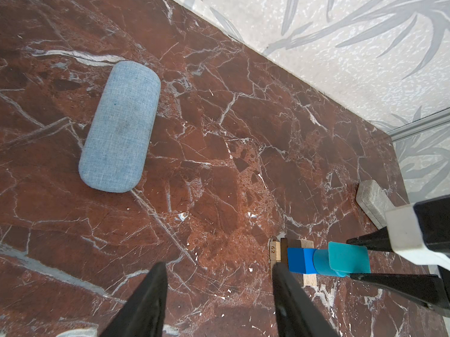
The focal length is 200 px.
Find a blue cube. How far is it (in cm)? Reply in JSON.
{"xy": [300, 259], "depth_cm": 27.3}
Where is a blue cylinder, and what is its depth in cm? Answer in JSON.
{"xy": [321, 262], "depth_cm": 26.0}
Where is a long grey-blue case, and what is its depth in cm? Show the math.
Pixel: (121, 127)
Endpoints: (104, 191), (136, 62)
Size in pixels = sqrt((136 - 104)**2 + (191 - 62)**2) = 133 px
Physical size ~ 15.7 cm
Depth = focal length * physical size / size in pixels = 200 * 15.7 / 133 = 23.6 cm
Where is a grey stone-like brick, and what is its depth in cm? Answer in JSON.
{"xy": [372, 199], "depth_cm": 45.7}
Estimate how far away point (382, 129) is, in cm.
75.0
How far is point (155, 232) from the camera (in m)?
0.241
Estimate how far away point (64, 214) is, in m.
0.204
